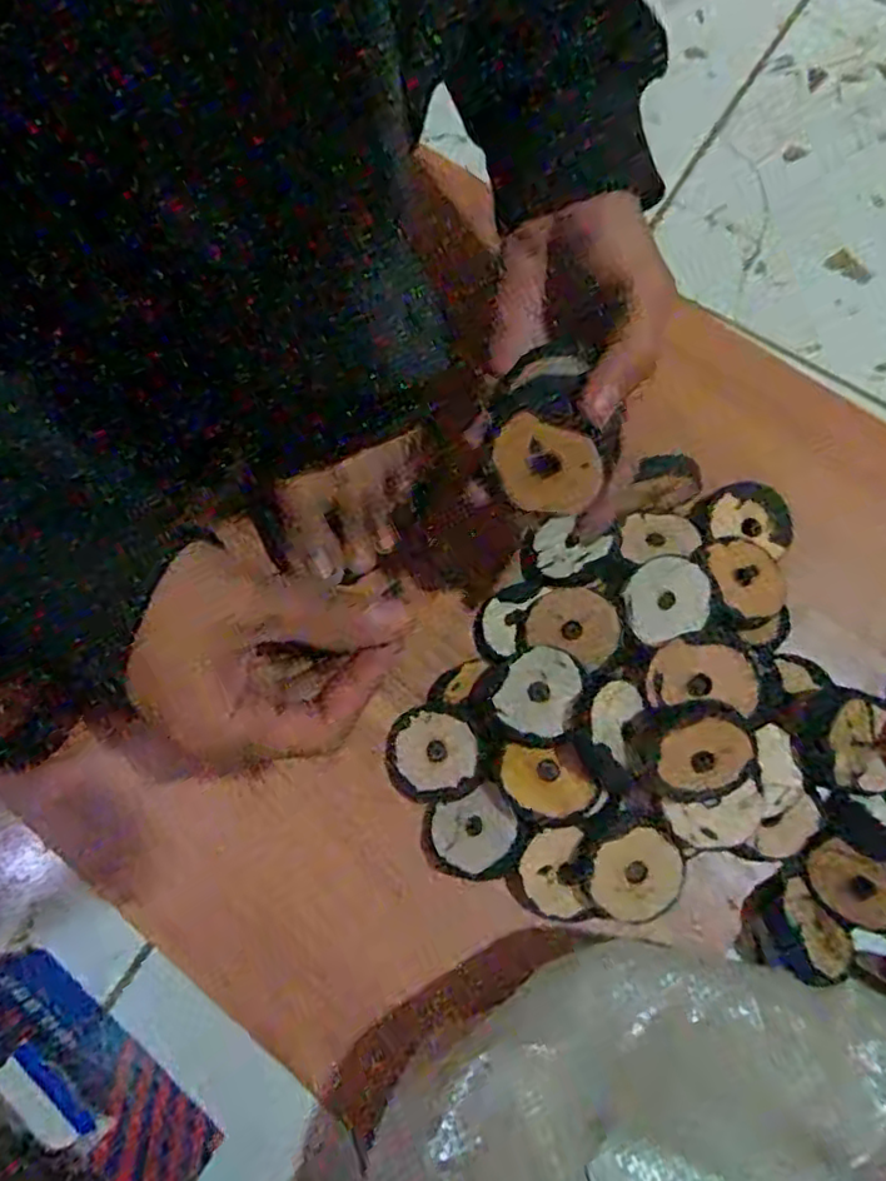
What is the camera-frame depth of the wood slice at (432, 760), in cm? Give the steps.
Opposite edges: (424, 707), (424, 801)
Actual size across the view ~ 5.0 cm
Size in pixels = 801 - 707 = 94 px
Focal length ~ 770 px
Distance from the camera = focal length * actual size / size in pixels = 770 * 5.0 / 94 = 41.0 cm
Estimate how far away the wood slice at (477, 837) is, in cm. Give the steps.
Opposite edges: (486, 781), (486, 880)
Actual size across the view ~ 5.1 cm
Size in pixels = 880 - 781 = 99 px
Distance from the camera = focal length * actual size / size in pixels = 770 * 5.1 / 99 = 39.7 cm
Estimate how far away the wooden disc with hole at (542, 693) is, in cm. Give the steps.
Opposite edges: (539, 646), (539, 739)
Actual size across the view ~ 4.6 cm
Size in pixels = 739 - 646 = 93 px
Distance from the camera = focal length * actual size / size in pixels = 770 * 4.6 / 93 = 38.1 cm
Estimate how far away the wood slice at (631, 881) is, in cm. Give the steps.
Opposite edges: (637, 827), (636, 924)
Actual size across the view ~ 4.8 cm
Size in pixels = sqrt((637 - 636)**2 + (924 - 827)**2) = 97 px
Distance from the camera = focal length * actual size / size in pixels = 770 * 4.8 / 97 = 38.1 cm
